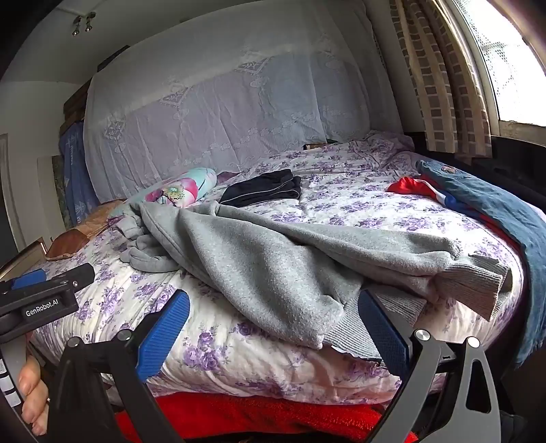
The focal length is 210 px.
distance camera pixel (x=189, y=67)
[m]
About 0.805 m from the camera.
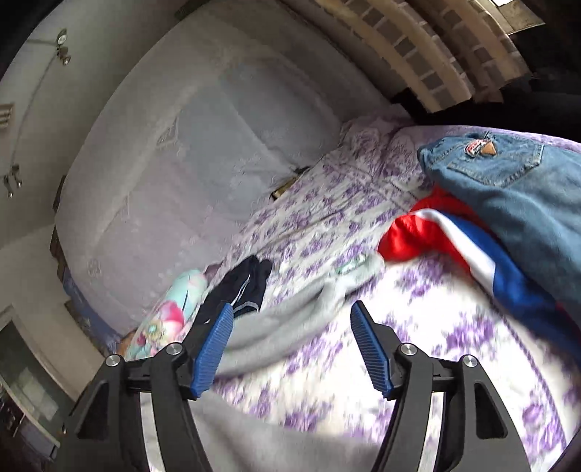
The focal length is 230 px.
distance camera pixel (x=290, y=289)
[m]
About 0.392 m from the camera.
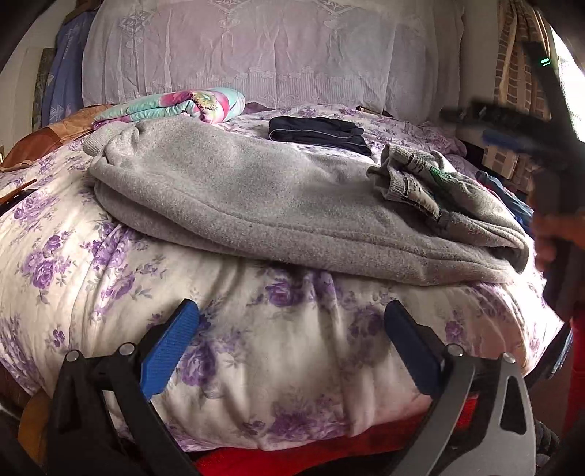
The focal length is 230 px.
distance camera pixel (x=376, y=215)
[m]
About 0.152 m from the camera.
